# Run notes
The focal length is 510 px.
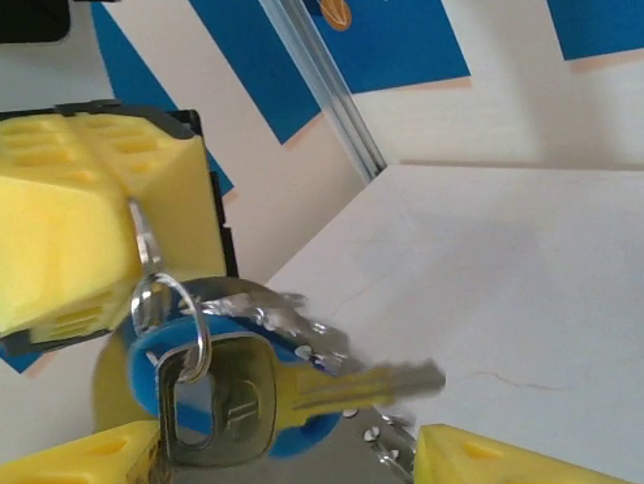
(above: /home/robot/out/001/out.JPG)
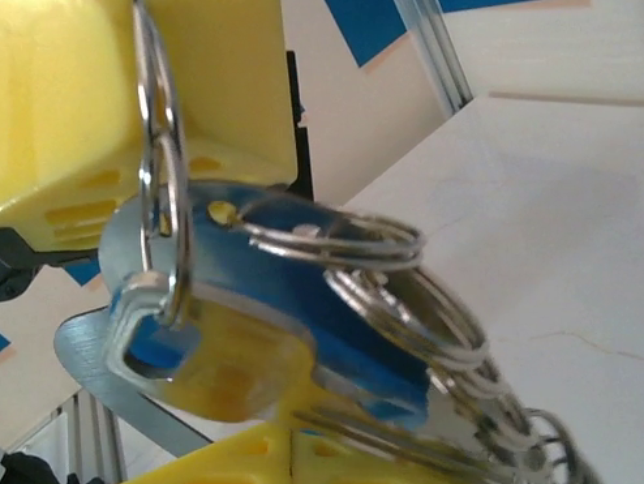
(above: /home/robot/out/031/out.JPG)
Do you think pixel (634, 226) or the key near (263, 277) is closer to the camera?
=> key near (263, 277)
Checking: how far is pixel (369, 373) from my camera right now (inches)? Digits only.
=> 2.6
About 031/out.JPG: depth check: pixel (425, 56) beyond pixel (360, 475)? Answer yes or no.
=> yes
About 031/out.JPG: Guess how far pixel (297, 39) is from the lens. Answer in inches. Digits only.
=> 29.1
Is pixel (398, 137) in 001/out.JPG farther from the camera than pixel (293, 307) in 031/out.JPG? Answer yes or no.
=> yes
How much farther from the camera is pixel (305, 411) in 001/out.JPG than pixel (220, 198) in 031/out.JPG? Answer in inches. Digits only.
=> 1.5
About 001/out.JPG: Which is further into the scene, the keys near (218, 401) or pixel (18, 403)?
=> pixel (18, 403)
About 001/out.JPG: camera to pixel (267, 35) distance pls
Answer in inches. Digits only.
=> 31.9
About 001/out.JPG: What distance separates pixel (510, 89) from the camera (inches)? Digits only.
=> 25.2
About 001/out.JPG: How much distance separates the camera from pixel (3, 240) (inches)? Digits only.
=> 3.5
